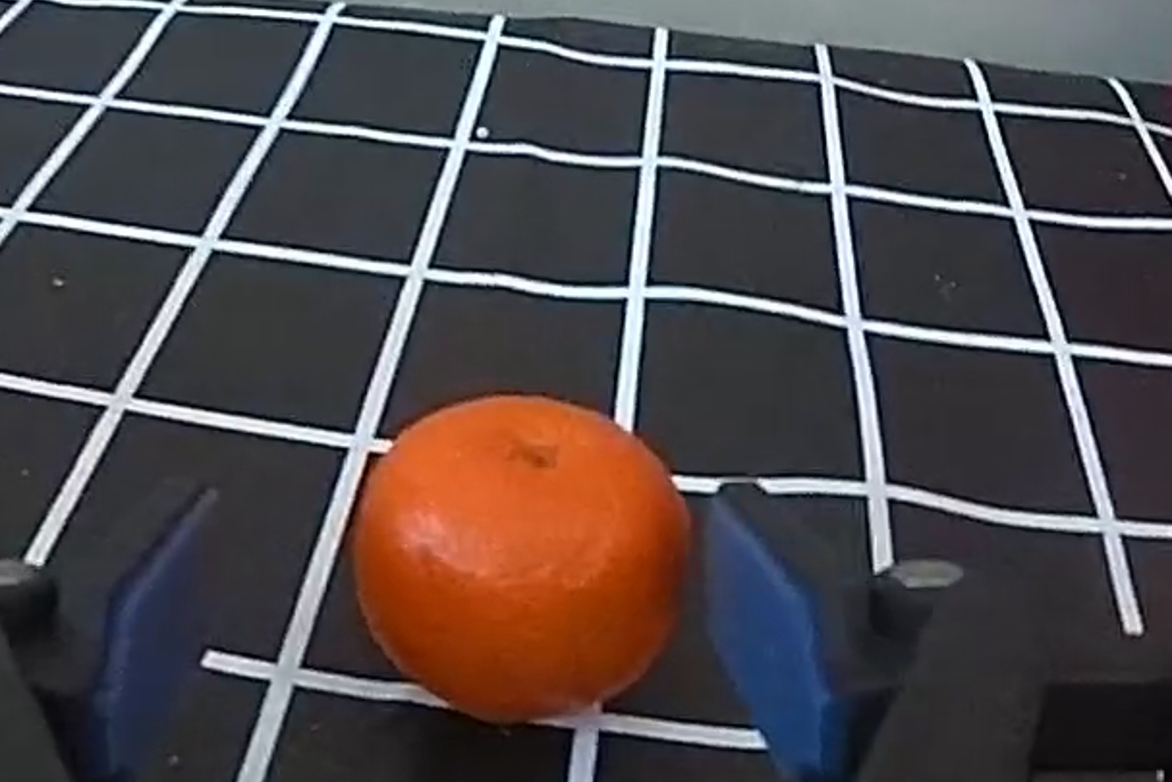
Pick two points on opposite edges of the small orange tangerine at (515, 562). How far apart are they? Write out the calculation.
True size ~ 3.8 cm
Edges: (492, 721), (540, 399)
Apparent size = sqrt((540 - 492)**2 + (721 - 399)**2) = 326 px
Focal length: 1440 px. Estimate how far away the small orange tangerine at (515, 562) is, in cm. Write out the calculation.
Depth = focal length * true size / apparent size = 1440 * 3.8 / 326 = 16.8 cm
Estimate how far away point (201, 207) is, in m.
0.269
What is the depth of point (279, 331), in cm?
23.8
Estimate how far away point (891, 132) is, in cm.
31.0
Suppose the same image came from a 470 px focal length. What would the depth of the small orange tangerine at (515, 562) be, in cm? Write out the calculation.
Depth = focal length * true size / apparent size = 470 * 3.8 / 326 = 5.5 cm
